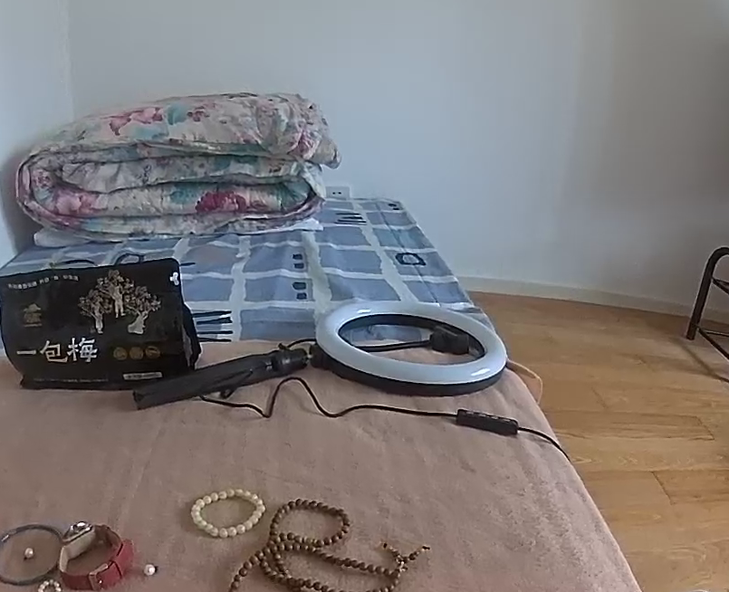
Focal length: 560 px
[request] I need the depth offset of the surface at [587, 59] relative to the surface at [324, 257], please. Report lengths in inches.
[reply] Estimated 21.1 inches.
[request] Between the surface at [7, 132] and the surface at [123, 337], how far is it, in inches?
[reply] approx 36.8 inches
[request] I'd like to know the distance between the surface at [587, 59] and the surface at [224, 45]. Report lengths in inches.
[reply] approx 44.9 inches
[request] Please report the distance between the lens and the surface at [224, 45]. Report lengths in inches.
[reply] Estimated at 60.8 inches.
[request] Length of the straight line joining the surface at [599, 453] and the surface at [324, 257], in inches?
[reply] 28.2 inches
